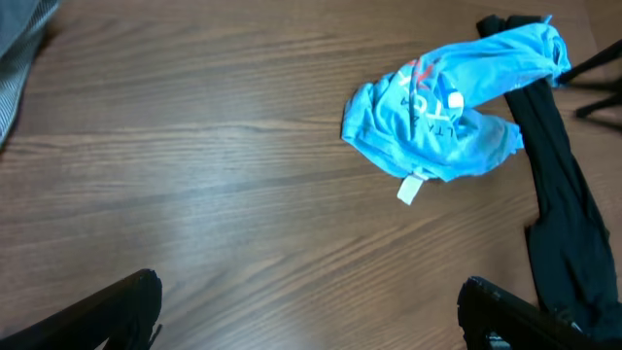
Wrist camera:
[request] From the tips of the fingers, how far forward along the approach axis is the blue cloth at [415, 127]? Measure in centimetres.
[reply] roughly 34.8 centimetres
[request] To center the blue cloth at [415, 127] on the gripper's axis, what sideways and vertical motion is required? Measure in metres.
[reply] right: 0.142 metres and down: 0.060 metres
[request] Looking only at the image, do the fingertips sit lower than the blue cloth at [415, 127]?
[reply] yes
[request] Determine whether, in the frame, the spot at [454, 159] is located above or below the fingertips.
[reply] above
